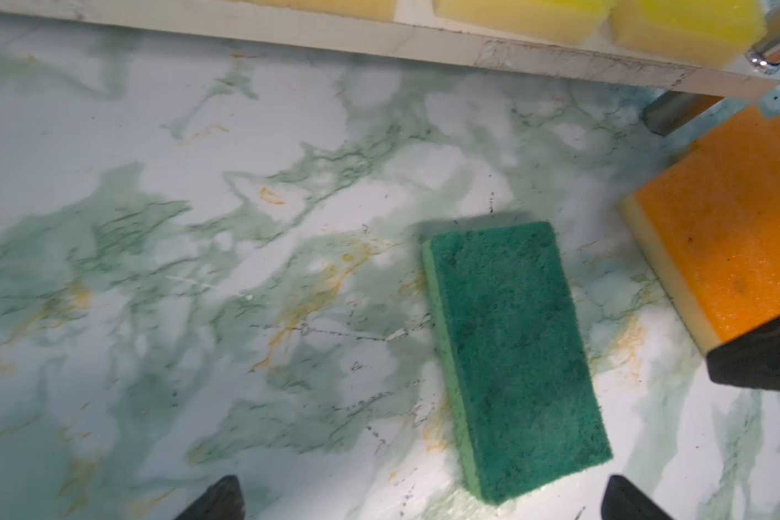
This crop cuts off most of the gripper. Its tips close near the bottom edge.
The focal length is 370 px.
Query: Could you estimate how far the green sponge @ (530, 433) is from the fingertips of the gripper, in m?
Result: Around 0.095 m
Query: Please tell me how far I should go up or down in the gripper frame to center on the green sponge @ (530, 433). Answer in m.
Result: Down: 0.048 m
